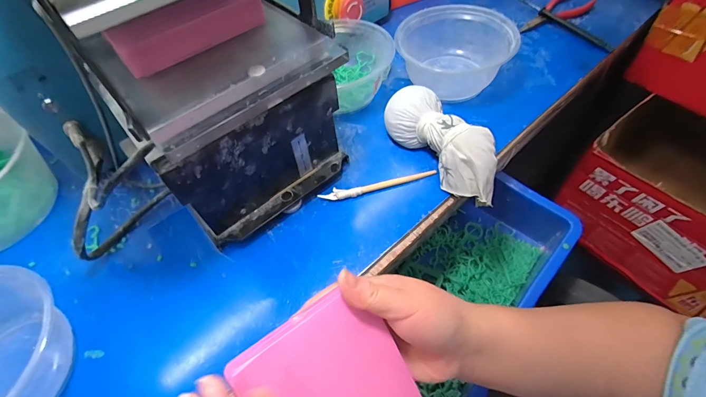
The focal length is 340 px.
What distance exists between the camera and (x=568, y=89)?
41.2 centimetres

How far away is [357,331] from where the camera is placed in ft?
0.76

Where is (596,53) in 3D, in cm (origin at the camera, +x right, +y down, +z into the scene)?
(31.4, -18.7, 44.4)

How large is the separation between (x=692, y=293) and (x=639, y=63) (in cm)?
34.1

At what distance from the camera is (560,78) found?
422 millimetres

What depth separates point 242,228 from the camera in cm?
32.1

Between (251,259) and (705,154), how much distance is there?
2.464 ft

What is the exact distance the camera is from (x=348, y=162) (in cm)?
37.4

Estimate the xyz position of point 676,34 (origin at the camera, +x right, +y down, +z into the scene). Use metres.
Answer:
(0.426, -0.216, 0.453)

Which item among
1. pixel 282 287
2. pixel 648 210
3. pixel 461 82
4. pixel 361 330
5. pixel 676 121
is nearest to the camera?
pixel 361 330

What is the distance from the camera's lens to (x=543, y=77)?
1.400 ft

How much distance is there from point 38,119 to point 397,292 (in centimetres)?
34.5

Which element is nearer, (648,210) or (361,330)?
(361,330)

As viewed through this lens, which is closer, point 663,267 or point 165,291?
point 165,291

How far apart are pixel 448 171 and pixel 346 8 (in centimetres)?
25.6

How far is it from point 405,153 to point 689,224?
0.37m

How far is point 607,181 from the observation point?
48.3cm

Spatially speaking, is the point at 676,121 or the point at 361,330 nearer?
the point at 361,330

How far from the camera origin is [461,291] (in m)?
0.42

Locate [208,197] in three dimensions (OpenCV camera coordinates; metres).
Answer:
(-0.120, -0.001, 0.286)

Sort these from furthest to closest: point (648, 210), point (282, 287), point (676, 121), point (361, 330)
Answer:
point (676, 121) > point (648, 210) > point (282, 287) > point (361, 330)

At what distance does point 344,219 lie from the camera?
335 mm

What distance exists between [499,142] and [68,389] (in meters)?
0.45
